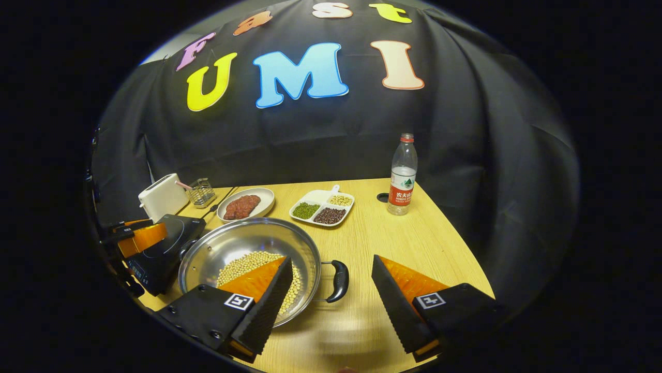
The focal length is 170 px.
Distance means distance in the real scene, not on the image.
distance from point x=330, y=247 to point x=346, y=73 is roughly 634 millimetres
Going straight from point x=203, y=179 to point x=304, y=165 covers 453 millimetres.
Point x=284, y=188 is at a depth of 630 millimetres.
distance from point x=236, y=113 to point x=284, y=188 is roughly 425 millimetres
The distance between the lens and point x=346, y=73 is 459 millimetres.
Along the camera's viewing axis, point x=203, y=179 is 552 millimetres out.
